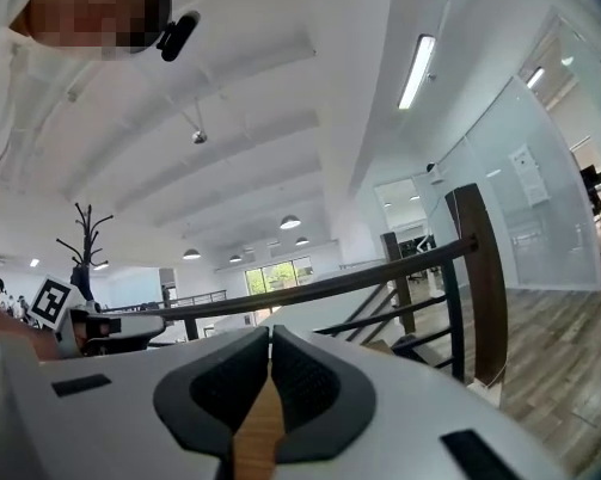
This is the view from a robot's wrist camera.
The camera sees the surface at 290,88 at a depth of 90.6 in.
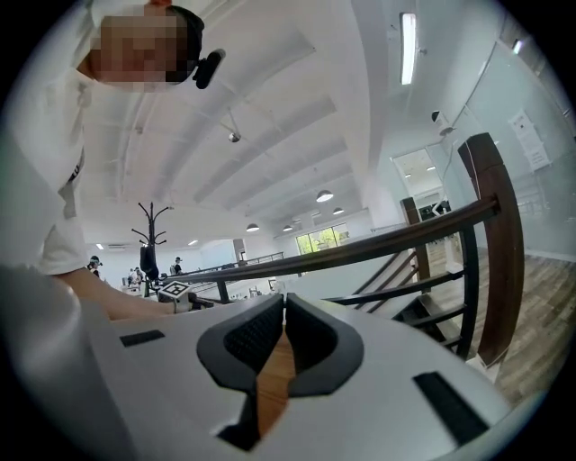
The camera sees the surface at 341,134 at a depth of 124.0 in.
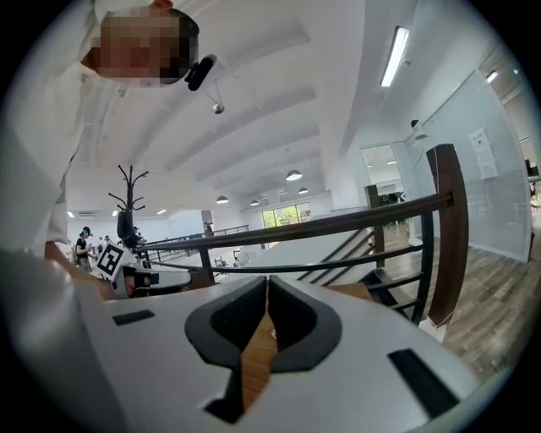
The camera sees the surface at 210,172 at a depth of 194.7 in.
